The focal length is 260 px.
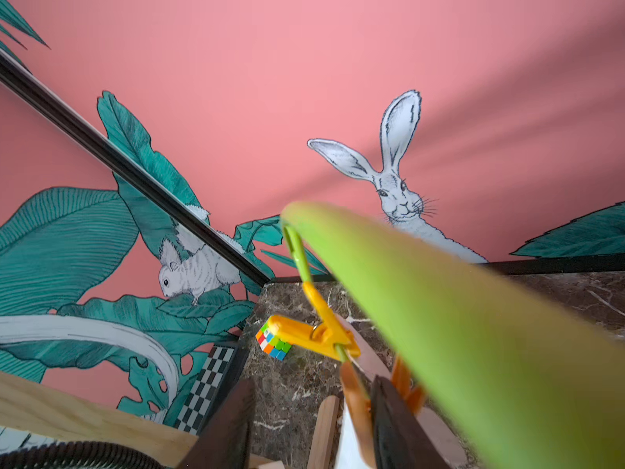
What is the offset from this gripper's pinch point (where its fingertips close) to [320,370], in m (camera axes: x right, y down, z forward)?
(0.015, 0.184, 0.391)

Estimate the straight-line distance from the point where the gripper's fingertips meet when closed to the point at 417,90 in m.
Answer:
0.31

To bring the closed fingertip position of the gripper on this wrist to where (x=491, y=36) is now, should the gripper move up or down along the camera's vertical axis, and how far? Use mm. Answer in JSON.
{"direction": "up", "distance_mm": 218}

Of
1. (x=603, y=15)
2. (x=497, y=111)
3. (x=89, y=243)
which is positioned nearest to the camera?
(x=603, y=15)

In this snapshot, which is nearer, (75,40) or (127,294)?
(75,40)

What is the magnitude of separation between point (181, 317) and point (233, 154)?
433mm

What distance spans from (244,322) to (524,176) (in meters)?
0.74

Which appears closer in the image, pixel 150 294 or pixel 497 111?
pixel 497 111

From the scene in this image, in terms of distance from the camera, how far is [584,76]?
23.6 centimetres

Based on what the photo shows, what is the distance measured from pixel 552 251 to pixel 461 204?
14.2 centimetres

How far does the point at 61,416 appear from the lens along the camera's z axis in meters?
0.19

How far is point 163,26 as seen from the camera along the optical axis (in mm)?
353

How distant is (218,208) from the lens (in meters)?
0.64

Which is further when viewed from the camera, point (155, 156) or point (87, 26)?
point (155, 156)

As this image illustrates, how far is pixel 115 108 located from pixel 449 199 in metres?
0.62

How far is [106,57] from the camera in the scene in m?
0.43

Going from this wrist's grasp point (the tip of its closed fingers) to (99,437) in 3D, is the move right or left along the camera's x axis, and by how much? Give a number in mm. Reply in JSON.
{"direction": "left", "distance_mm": 167}

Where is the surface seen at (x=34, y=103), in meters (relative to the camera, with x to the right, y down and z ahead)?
(-0.557, -0.244, 0.526)

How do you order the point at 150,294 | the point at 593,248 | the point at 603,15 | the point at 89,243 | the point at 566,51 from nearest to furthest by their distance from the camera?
the point at 603,15 < the point at 566,51 < the point at 593,248 < the point at 89,243 < the point at 150,294

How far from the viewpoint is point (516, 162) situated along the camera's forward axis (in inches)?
12.17

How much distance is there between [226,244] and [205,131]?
360 mm

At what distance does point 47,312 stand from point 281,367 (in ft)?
1.54

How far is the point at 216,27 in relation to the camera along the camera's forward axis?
0.33 meters

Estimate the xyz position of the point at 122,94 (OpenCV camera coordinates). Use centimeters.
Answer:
(-34.2, -23.4, 47.5)

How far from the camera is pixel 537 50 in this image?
0.23 m

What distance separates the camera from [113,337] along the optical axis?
1.867ft

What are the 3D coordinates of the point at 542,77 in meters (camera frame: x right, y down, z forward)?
(0.212, -0.135, 0.247)
